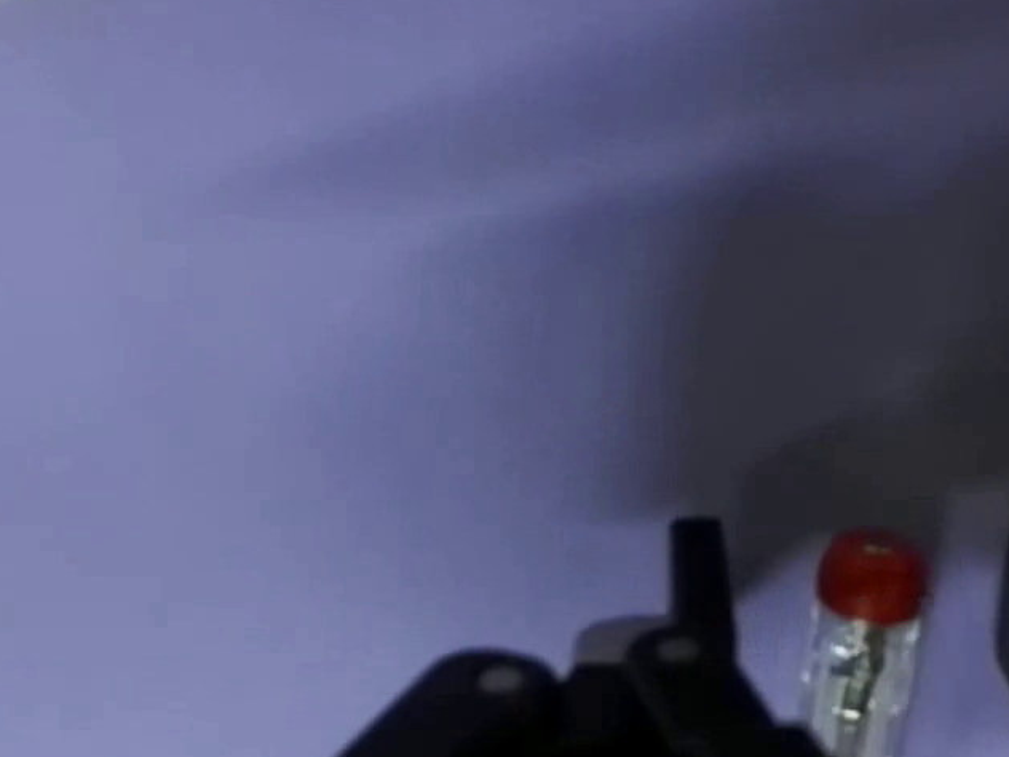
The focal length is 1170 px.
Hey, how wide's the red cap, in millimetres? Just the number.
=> 16
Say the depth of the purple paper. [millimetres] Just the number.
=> 167
